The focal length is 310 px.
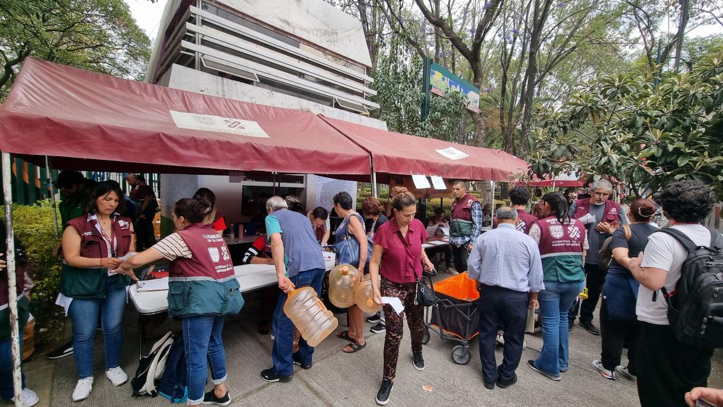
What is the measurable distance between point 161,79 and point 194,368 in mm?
5616

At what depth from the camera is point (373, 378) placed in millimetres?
3049

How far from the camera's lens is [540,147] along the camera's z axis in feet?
14.0

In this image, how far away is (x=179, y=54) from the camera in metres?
6.10

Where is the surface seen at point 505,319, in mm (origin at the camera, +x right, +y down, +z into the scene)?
(1282, 1038, 2807)

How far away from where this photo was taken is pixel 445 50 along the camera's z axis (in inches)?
686

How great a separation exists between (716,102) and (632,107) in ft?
2.33

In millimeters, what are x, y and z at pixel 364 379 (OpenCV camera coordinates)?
(26, 1701, 3041)

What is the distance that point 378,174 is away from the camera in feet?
24.7

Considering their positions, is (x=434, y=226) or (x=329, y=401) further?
(x=434, y=226)

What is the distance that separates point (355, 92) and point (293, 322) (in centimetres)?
735

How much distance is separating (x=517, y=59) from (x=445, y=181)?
54.1ft

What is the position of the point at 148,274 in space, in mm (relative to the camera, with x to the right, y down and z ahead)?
(-2373, 785, 3504)

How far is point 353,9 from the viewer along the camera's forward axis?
13.0 metres

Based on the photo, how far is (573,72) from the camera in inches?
760

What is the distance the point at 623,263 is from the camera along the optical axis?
2.60 metres

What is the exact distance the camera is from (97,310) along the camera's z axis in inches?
107

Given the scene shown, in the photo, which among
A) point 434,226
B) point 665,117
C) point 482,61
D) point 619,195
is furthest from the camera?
point 482,61

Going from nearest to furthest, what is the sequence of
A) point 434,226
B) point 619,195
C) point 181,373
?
point 181,373 < point 619,195 < point 434,226

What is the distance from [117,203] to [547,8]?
14.1m

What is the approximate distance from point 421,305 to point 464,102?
30.8ft

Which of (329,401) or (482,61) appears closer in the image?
(329,401)

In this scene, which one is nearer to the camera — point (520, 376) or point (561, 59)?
point (520, 376)
